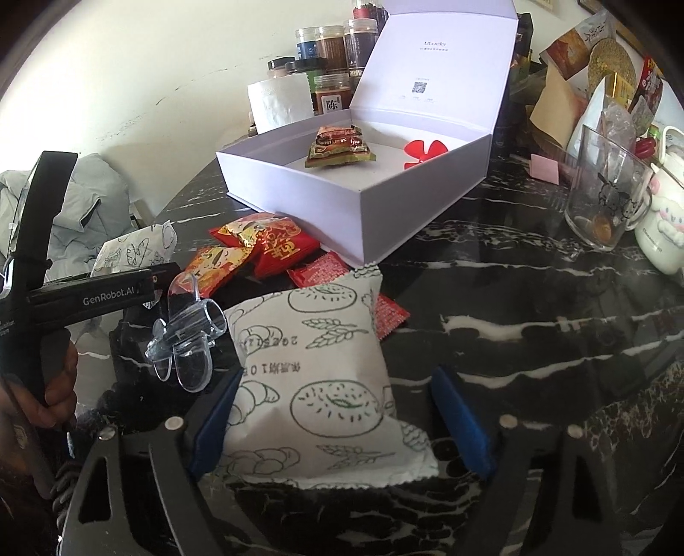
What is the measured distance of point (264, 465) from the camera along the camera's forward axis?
0.252 feet

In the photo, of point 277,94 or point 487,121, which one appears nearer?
point 487,121

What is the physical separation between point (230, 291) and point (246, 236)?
4.1 centimetres

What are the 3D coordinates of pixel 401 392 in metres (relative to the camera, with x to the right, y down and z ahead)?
(0.030, 0.046, 0.118)

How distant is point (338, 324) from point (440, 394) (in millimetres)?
53

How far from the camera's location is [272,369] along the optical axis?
9.0 cm

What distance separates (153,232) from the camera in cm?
16.9

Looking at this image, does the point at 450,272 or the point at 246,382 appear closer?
the point at 246,382

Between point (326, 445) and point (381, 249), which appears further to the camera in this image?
point (381, 249)

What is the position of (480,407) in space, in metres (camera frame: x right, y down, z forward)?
(0.048, 0.038, 0.075)

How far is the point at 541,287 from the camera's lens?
0.482ft

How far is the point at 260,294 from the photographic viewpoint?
0.561 feet

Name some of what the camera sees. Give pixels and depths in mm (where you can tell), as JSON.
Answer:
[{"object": "open white box", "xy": [372, 193], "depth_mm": 136}, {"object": "red propeller", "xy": [437, 148]}, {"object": "white mug", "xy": [663, 227]}, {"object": "brown snack packet", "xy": [338, 148], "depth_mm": 269}, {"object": "glass mug", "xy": [607, 201]}]

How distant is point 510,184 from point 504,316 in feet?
0.703

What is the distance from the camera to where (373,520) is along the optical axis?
0.080m

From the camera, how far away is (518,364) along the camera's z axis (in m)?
0.117

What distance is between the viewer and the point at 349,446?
76 mm

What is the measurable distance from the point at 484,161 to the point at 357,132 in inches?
6.16
